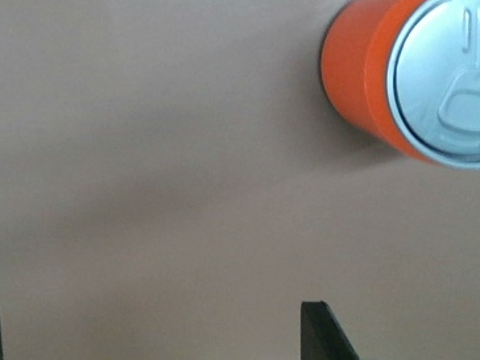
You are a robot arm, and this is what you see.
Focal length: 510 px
**Would you say the end effector should go up or down, in its camera view, to point directly at the orange can at (x=445, y=71)? Reply in plain English.**
Up, toward the orange can at (x=445, y=71).

**Q: lateral offset of the orange can at (x=445, y=71) from the end effector's fingertips. Roughly is fine. Reply in plain English.**
Approximately 236 mm to the right.

